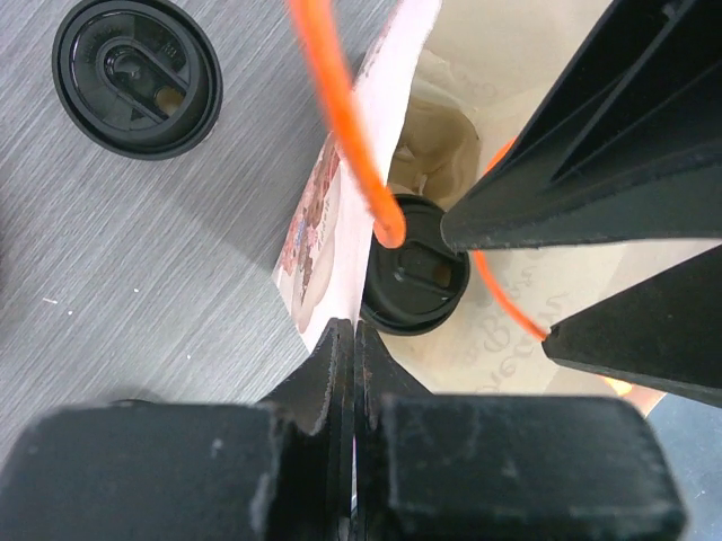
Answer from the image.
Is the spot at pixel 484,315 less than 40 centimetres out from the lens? yes
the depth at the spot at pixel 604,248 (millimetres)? 207 millimetres
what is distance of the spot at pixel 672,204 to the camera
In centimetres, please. 7.5 centimetres
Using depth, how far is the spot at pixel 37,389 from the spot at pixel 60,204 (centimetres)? 16.0 centimetres
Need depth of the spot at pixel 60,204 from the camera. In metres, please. 0.350 metres
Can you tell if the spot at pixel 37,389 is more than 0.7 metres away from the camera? no
